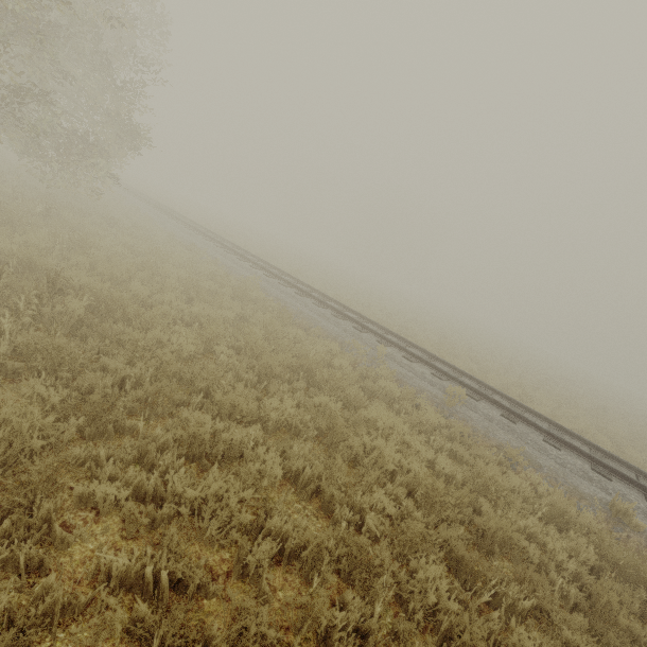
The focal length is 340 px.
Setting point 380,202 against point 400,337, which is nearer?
point 400,337

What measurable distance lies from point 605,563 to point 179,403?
701cm

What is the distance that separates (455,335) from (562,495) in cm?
2010

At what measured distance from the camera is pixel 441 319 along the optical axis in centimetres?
3347

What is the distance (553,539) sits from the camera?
217 inches

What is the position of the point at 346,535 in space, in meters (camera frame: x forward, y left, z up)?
(3.45, -0.23, -2.15)

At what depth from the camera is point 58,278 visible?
6.02 meters

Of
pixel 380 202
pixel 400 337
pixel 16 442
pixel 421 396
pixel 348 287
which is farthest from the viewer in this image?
pixel 380 202

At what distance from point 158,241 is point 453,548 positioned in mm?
14867

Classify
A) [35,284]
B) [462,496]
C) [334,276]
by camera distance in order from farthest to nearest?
[334,276] > [35,284] > [462,496]

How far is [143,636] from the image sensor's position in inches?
92.2

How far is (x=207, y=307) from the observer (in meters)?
8.85

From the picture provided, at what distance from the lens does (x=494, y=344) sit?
31129 millimetres

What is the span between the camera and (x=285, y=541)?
355cm

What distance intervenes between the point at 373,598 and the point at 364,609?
6.6 inches

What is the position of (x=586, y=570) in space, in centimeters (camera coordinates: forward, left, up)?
(528, -407, -382)

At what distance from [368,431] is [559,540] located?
3.30 m

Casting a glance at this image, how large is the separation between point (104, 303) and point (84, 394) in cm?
261

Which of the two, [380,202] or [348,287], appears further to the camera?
[380,202]

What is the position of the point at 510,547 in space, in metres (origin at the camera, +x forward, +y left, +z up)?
(4.97, -2.73, -3.27)

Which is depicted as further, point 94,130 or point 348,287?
point 348,287

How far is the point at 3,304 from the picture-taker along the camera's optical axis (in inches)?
203

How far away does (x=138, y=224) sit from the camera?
16.5 meters
